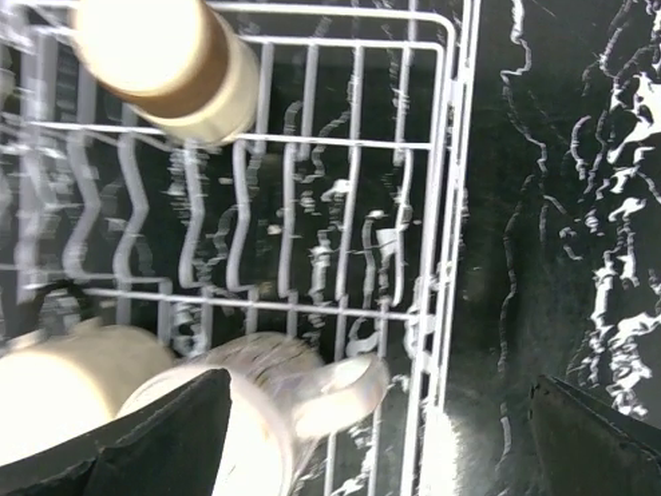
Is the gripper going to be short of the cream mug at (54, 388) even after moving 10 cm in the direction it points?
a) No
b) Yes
a
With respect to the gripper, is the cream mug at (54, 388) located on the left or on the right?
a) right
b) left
b
